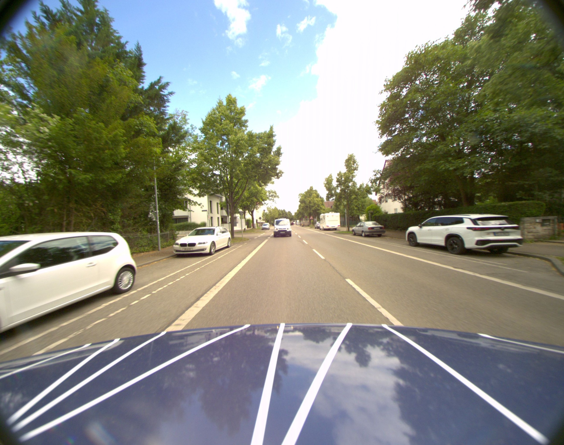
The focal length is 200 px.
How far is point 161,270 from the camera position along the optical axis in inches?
300

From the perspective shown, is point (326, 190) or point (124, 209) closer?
point (124, 209)

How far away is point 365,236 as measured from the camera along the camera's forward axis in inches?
703

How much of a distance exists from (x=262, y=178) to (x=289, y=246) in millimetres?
7158

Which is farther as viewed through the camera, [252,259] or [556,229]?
[556,229]

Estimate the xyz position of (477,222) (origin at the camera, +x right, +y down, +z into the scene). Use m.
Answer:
(7.32, -0.09, 7.44)

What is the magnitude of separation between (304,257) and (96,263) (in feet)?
23.8

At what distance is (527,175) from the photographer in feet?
40.6

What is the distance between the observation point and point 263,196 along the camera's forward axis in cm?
3215

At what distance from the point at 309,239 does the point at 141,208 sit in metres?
13.0

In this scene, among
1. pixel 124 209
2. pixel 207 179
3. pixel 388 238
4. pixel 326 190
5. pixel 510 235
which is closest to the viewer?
pixel 510 235

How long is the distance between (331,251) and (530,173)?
1202cm

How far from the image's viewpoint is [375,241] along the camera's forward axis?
599 inches

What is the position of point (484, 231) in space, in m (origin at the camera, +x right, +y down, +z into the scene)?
(7.31, 0.24, 7.18)

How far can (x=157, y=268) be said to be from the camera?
8014mm

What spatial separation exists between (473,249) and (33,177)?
15352 millimetres

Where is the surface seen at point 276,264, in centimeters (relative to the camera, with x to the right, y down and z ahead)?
(-25, 159, 796)

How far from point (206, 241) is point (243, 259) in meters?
2.22

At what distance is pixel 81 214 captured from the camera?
7538 millimetres

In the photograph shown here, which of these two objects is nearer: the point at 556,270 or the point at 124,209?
the point at 556,270

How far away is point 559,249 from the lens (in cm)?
836

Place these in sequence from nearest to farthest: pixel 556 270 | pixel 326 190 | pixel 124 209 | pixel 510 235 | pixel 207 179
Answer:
pixel 556 270
pixel 510 235
pixel 124 209
pixel 207 179
pixel 326 190

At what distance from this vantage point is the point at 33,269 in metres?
3.74
